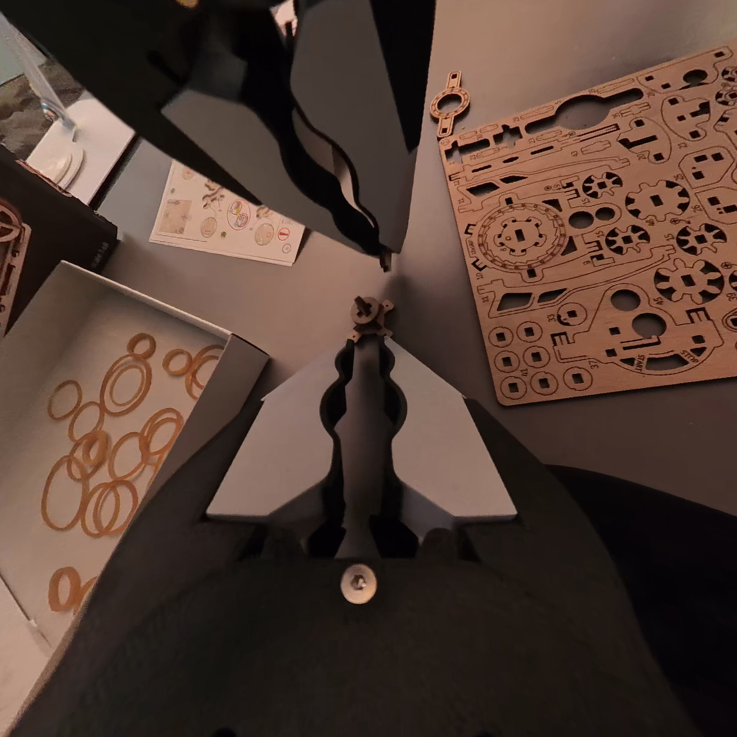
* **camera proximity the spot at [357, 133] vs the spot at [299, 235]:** The spot at [357, 133].
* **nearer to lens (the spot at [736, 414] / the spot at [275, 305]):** The spot at [736, 414].
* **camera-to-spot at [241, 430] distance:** 9 cm.
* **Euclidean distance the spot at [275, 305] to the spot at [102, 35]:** 12 cm.
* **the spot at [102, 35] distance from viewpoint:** 7 cm.
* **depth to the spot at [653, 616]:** 9 cm.
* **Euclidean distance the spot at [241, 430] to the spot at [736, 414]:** 17 cm.
